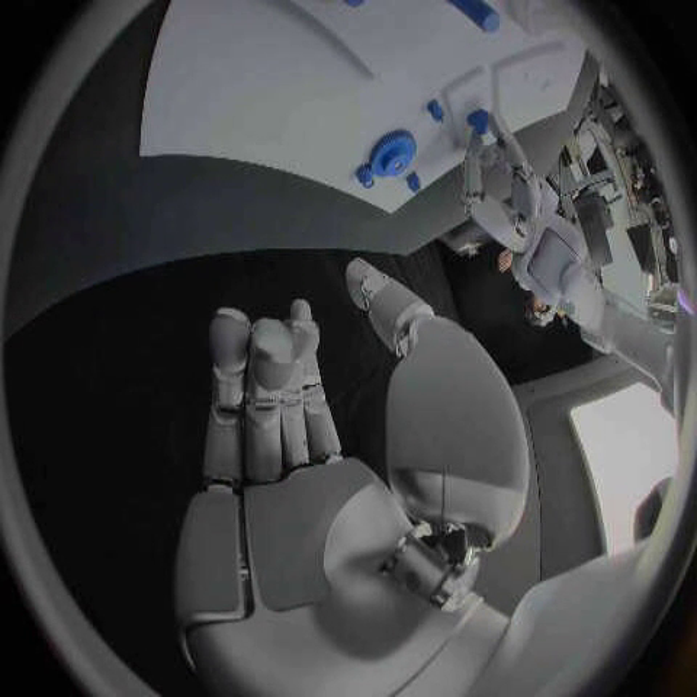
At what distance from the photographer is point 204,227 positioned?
0.581 feet

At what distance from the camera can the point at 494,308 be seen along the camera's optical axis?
2.115 m

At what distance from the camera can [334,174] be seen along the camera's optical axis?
205 millimetres

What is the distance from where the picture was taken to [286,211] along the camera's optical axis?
0.777 feet

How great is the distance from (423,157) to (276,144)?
208 millimetres

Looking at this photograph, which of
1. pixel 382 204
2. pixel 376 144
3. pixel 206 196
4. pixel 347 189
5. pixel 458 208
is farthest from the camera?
pixel 458 208

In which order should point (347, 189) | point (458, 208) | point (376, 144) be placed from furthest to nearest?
point (458, 208)
point (347, 189)
point (376, 144)

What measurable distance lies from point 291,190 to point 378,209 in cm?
20.2

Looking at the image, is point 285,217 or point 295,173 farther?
point 285,217

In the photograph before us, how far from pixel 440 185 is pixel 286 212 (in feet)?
1.011

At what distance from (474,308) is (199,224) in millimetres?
2990

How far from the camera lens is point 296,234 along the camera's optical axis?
1.008ft

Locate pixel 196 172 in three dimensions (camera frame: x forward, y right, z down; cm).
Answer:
(11.4, -12.6, -12.1)

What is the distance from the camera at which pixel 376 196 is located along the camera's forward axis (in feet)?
0.940

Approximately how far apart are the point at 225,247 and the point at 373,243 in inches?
15.47

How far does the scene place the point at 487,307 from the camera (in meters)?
2.196

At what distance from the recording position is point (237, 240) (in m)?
0.238

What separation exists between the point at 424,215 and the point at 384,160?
33.1 cm

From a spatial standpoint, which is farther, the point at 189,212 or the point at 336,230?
the point at 336,230

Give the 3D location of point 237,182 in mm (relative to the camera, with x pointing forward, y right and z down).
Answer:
(151, -105, -131)

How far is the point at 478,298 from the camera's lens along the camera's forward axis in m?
2.262

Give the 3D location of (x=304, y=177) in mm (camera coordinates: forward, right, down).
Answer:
(191, -44, -156)

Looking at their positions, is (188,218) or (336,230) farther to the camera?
(336,230)
